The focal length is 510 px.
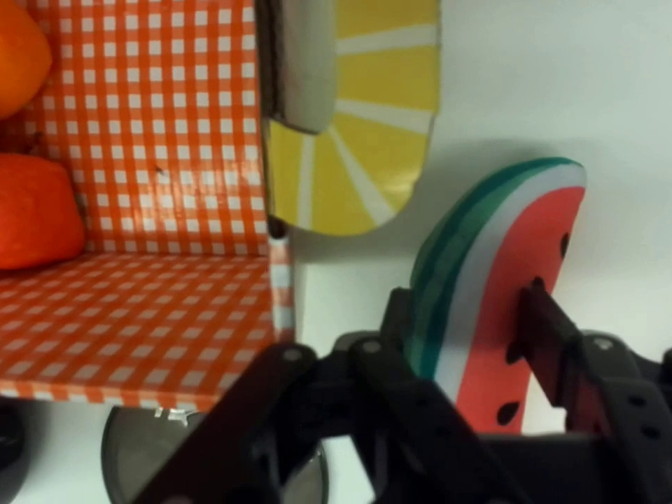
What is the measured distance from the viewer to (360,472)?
236 mm

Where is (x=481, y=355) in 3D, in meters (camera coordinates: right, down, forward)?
(0.047, 0.033, 0.162)

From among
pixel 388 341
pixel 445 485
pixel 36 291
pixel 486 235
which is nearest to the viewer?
pixel 445 485

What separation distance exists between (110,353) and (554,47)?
19.0 cm

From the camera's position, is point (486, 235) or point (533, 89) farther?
point (533, 89)

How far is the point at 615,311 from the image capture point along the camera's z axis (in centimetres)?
20.2

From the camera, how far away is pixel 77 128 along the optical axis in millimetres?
226

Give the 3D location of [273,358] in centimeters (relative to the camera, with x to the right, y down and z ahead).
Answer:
(-1.4, 2.4, 11.9)

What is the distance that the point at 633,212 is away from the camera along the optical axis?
0.642 feet

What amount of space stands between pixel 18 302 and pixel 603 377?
0.618ft

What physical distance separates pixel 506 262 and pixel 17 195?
0.591 feet

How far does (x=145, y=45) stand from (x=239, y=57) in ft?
0.13

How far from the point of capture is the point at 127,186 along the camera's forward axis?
0.745ft

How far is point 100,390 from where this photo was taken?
14.0cm

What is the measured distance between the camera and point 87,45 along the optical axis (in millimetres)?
220

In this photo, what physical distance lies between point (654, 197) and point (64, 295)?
22.6cm

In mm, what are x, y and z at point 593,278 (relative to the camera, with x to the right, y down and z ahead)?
(105, 11, 202)

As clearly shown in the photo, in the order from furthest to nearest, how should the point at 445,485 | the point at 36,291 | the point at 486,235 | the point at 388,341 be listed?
the point at 36,291, the point at 486,235, the point at 388,341, the point at 445,485

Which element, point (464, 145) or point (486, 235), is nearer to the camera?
point (486, 235)

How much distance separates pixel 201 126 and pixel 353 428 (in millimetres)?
146

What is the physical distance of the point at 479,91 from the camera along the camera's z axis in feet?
0.66

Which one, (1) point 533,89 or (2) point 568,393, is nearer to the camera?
(2) point 568,393

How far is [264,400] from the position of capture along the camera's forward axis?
0.10 meters
